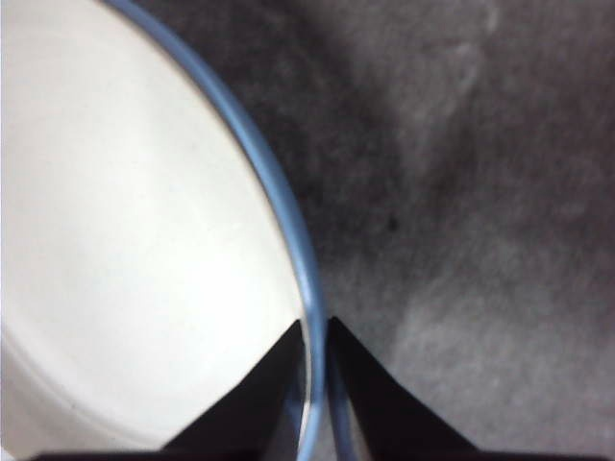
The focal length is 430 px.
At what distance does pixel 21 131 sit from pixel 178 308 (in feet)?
0.284

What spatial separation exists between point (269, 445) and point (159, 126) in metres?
0.104

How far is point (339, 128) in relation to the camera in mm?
123

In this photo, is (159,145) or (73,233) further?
(73,233)

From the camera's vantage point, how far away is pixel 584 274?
0.107 m

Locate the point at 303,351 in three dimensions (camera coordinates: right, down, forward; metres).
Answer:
(-0.003, 0.029, 0.103)

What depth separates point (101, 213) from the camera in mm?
162

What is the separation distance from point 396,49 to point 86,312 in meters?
0.159

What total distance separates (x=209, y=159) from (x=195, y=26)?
0.133ft

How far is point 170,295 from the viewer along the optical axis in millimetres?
163

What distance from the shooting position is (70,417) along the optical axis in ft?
0.662

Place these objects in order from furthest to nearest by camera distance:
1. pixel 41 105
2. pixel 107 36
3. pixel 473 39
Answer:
pixel 41 105
pixel 107 36
pixel 473 39

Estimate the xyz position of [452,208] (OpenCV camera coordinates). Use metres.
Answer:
(0.037, -0.005, 0.117)

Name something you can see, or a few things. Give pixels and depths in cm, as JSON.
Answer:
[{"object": "white plate", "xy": [144, 240], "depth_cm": 15.9}]

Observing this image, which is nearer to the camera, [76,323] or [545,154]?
[545,154]

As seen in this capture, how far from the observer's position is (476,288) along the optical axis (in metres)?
0.121

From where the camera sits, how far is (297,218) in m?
0.109

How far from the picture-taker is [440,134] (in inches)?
4.41
